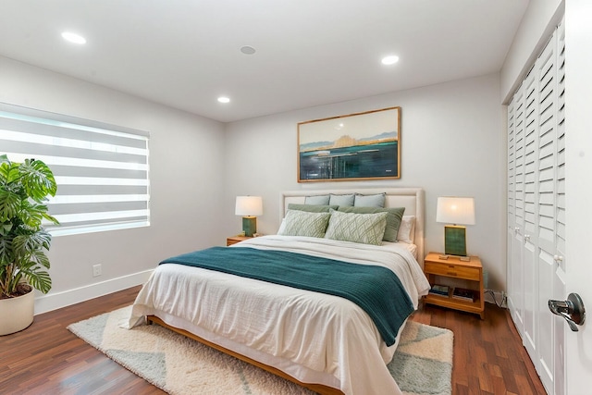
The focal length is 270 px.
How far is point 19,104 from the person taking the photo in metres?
2.64

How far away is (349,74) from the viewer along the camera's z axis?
116 inches

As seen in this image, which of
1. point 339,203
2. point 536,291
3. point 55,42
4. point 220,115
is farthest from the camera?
point 220,115

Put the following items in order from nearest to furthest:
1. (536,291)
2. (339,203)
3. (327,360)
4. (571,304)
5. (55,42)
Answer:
(571,304), (327,360), (536,291), (55,42), (339,203)

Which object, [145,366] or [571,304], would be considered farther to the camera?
[145,366]

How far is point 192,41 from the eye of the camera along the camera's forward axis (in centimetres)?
229

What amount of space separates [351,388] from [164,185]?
3566 mm

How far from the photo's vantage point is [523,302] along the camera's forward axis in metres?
2.13

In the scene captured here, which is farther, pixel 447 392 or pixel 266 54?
pixel 266 54

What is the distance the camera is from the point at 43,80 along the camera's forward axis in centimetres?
279

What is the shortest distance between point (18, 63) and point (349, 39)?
3124mm

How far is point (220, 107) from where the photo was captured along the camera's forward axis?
407 cm

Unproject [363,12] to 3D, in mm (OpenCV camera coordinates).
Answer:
(484, -1317, 1949)

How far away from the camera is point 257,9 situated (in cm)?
191

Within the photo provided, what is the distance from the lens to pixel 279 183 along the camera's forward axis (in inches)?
173

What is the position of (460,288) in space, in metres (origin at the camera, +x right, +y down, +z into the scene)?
(1.83, 1.01, 3.04)

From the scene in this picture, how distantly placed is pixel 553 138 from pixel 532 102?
0.56 metres

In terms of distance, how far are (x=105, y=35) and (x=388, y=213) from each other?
309 cm

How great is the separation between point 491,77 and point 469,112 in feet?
1.30

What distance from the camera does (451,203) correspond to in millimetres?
2797

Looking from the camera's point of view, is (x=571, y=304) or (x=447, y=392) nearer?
(x=571, y=304)

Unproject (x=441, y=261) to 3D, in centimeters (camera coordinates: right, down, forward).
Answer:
(148, 65, 278)

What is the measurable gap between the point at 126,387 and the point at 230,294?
2.76ft
